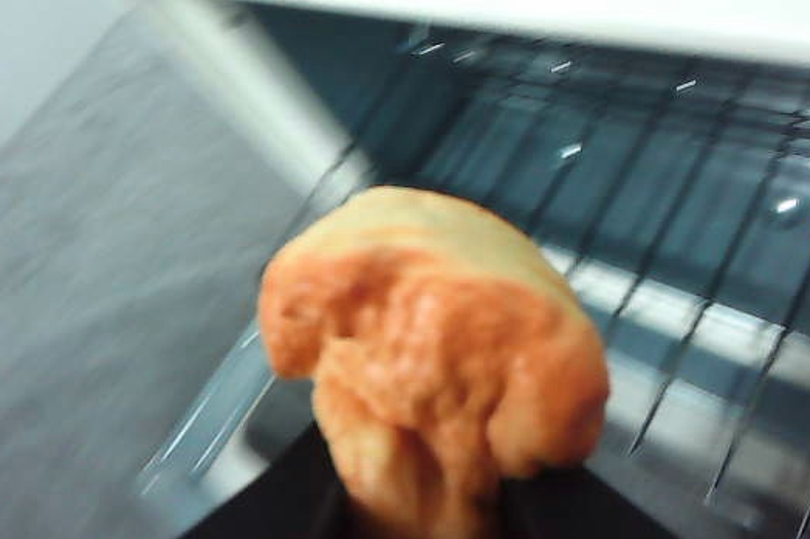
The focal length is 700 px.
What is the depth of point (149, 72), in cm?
63.0
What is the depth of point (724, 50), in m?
0.11
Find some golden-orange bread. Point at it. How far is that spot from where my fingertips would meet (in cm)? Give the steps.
Where the fingertips would meet: pixel (427, 386), depth ~ 12.3 cm
Golden-orange bread: pixel (451, 352), depth ~ 7.8 cm
Forward = object depth - fingertip depth = 7.8 - 12.3 = -4.5 cm
Right of the fingertips ~ 0.2 cm
Down from the fingertips ~ -1.5 cm
Straight-line distance = sqrt(forward**2 + right**2 + down**2) = sqrt((-4.5)**2 + 0.2**2 + (-1.5)**2) = 4.7 cm
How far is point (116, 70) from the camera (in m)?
0.66
